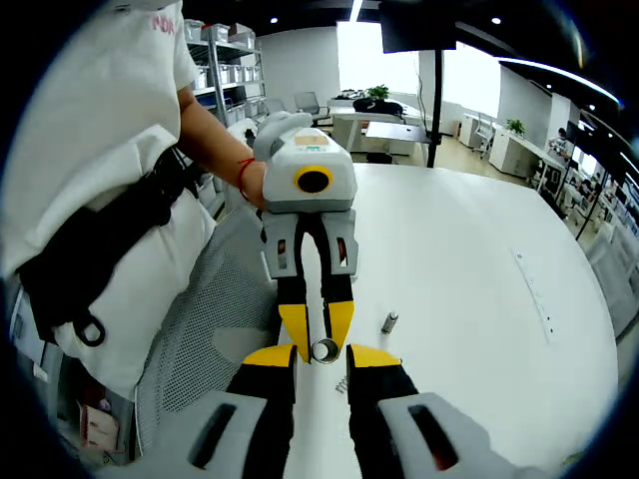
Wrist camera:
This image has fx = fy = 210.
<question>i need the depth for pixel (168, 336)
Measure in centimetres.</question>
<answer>19.1 cm.</answer>
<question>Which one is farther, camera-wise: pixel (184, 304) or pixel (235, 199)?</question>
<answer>Pixel (235, 199).</answer>
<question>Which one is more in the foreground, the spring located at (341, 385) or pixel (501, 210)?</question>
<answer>The spring located at (341, 385).</answer>
